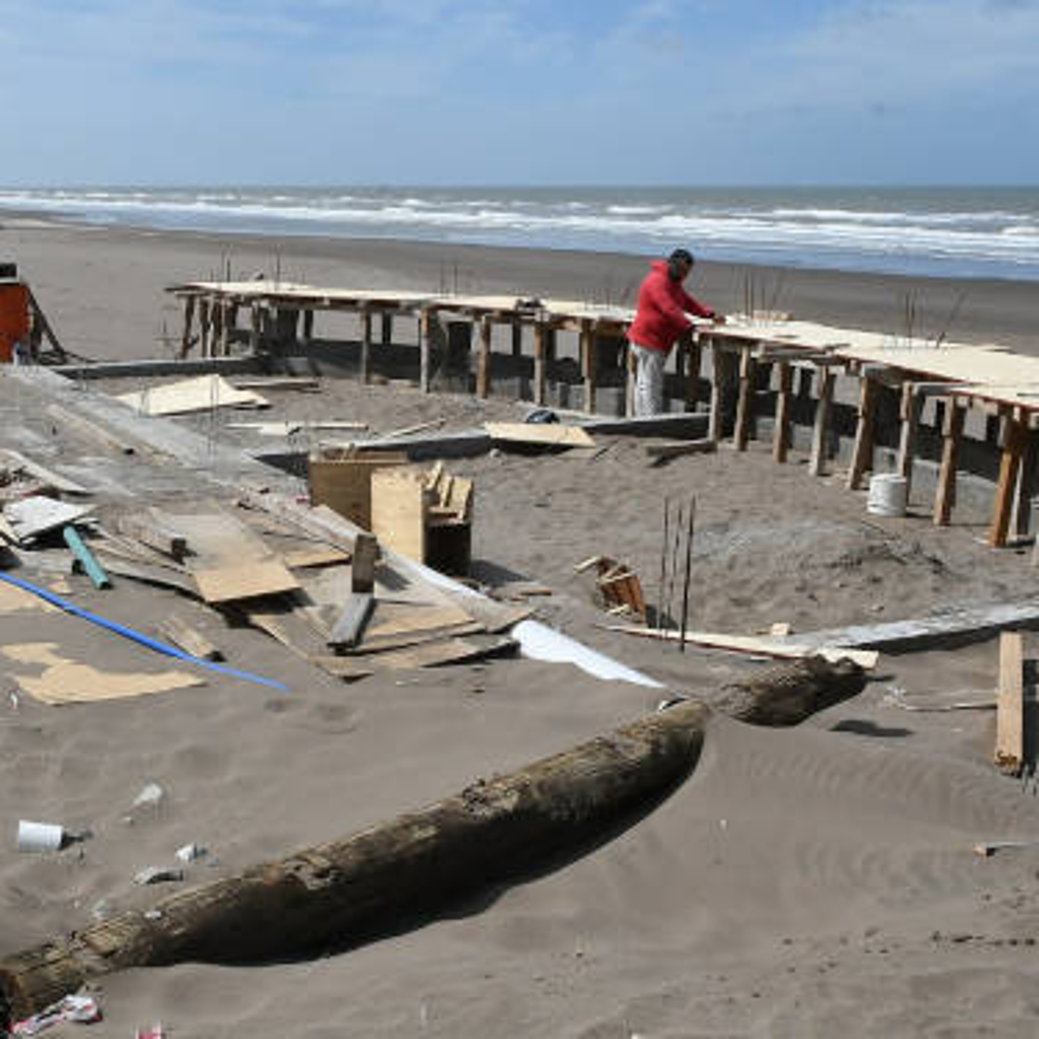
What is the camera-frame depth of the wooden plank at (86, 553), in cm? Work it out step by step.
Opposite edges: (63, 527), (104, 589)
True size across the view ~ 40.2 cm
Size in the image = sqrt((104 - 63)**2 + (589 - 527)**2) = 74 px
Focal length ~ 1460 px
Distance from the camera = focal length * true size / size in the image = 1460 * 40.2 / 74 = 793.1 cm
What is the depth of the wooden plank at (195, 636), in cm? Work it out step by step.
Opposite edges: (163, 622), (224, 660)
True size across the view ~ 33.5 cm
Size in the image = sqrt((224 - 163)**2 + (660 - 622)**2) = 72 px
Distance from the camera = focal length * true size / size in the image = 1460 * 33.5 / 72 = 679.3 cm
